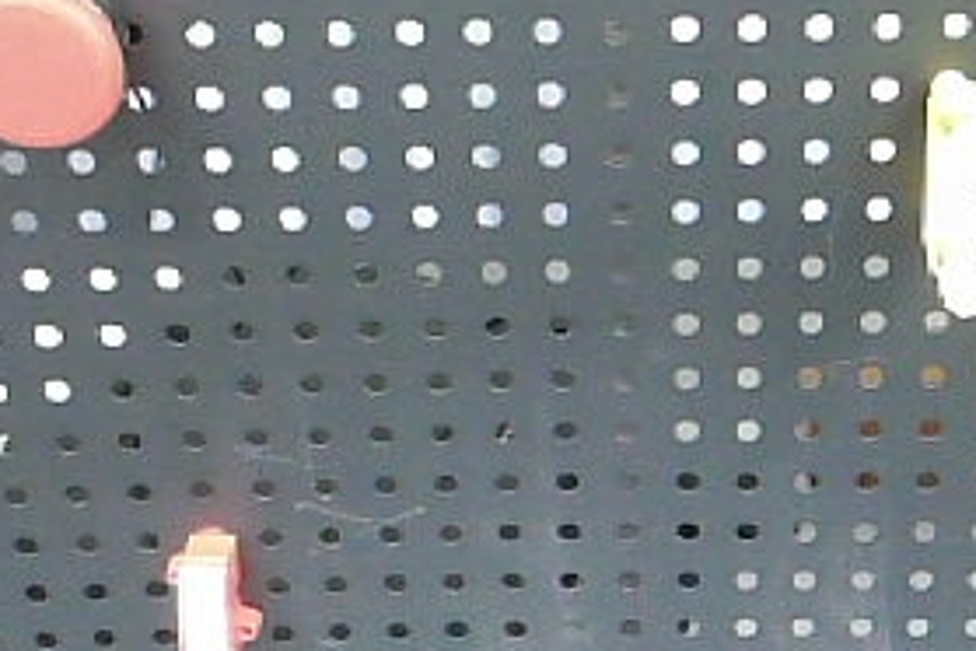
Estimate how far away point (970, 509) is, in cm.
45.6
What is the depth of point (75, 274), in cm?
42.1
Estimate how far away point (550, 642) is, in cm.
47.6
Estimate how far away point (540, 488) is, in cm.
45.4
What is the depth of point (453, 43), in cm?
39.6
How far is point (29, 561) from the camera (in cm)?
46.1
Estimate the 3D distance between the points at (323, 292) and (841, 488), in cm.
14.3
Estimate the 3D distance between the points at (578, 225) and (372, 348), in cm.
6.2
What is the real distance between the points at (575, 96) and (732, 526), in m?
0.127
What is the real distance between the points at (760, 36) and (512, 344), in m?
0.102
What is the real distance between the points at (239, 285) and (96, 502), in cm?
7.9
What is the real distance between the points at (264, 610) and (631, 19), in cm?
19.5
